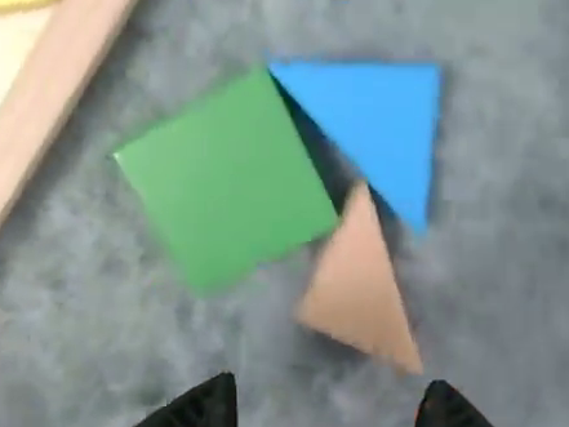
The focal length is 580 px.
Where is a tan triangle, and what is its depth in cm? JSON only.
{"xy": [360, 285], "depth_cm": 14.0}
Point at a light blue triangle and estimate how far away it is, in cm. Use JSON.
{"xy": [376, 120], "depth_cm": 12.6}
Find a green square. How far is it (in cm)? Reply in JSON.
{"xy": [227, 181], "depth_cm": 12.6}
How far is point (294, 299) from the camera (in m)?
0.15
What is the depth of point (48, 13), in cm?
11.5
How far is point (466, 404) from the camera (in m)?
0.12
